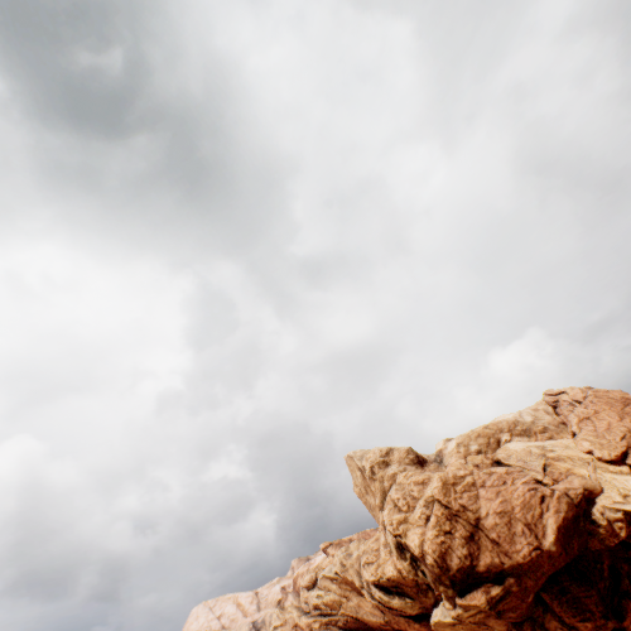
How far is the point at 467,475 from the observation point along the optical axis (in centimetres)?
5077

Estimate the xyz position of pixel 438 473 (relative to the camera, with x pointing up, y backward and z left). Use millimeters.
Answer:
(-22614, -54872, -17402)

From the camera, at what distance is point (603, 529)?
45340 mm

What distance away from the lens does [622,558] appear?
158 feet

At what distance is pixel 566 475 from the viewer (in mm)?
51351

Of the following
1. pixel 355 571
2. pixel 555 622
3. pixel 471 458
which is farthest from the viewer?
pixel 355 571

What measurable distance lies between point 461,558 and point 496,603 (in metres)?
6.09

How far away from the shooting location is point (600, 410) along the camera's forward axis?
187 ft

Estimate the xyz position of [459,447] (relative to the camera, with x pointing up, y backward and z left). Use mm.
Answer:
(-21482, -62655, -23195)

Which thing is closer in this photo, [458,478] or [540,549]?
[540,549]

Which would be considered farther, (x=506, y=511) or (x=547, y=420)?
(x=547, y=420)

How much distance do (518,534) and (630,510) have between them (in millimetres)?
14605

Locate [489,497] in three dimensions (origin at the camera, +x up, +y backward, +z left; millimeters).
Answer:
(-22584, -47441, -21296)

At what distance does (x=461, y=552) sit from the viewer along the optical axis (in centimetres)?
4533

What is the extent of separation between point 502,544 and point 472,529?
11.3 feet

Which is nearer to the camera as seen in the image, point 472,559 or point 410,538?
point 472,559

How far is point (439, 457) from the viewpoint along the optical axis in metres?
65.5

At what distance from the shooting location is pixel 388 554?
6663 centimetres

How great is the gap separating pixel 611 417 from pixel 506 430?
14.0m

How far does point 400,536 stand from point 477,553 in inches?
369

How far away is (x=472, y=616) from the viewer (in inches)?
1870

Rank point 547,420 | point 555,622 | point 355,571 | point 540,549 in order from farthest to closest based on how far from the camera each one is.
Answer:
1. point 355,571
2. point 547,420
3. point 555,622
4. point 540,549

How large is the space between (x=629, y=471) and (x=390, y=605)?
42532 mm
